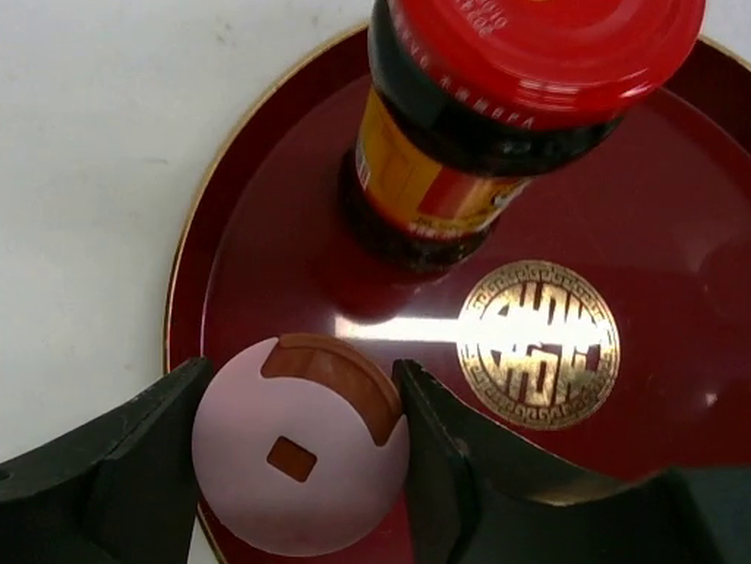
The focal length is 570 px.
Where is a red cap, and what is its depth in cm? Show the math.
Position in the image: (543, 38)
Endpoints: (401, 40), (694, 40)
Size in pixels = 694 - 401 = 293 px
Physical size ≈ 5.8 cm
Distance from the camera = focal length * physical size / size in pixels = 570 * 5.8 / 293 = 11.3 cm
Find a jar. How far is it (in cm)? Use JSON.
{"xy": [511, 56], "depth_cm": 10.8}
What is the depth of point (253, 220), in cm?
23.9
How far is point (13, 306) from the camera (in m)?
0.231
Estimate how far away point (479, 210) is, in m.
0.170
